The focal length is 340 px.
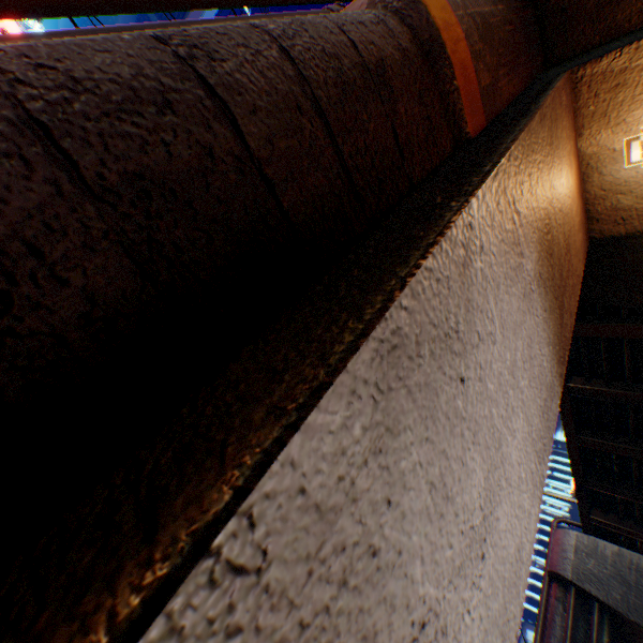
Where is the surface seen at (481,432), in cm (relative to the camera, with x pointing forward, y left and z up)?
(109, -51, -36)

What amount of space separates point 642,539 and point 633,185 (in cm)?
1125

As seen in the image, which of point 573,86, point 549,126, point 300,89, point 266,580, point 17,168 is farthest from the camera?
point 573,86

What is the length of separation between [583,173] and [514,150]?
7.42 ft

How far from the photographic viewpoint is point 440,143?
1.82 m

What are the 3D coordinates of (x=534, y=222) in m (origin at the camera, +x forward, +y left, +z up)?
(1.69, -1.06, 0.49)

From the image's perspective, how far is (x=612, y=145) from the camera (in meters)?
2.81

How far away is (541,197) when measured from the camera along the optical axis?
183 cm

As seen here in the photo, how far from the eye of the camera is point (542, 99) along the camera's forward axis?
2.11m

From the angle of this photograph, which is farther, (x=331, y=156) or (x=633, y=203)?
(x=633, y=203)

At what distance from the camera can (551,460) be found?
72.8 meters

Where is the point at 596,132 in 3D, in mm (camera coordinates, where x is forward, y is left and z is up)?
(2825, -2306, 1582)

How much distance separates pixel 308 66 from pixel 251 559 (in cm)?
136

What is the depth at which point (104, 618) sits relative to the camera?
399mm

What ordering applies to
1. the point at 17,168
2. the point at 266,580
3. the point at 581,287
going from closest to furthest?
the point at 266,580 → the point at 17,168 → the point at 581,287

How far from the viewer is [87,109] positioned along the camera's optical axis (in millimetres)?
701

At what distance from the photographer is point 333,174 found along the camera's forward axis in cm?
118

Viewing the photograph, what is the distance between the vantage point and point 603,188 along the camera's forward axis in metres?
3.01

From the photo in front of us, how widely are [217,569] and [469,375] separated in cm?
85

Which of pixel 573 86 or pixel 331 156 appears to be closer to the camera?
pixel 331 156

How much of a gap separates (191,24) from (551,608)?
14596 mm

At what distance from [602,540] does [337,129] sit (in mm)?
14077
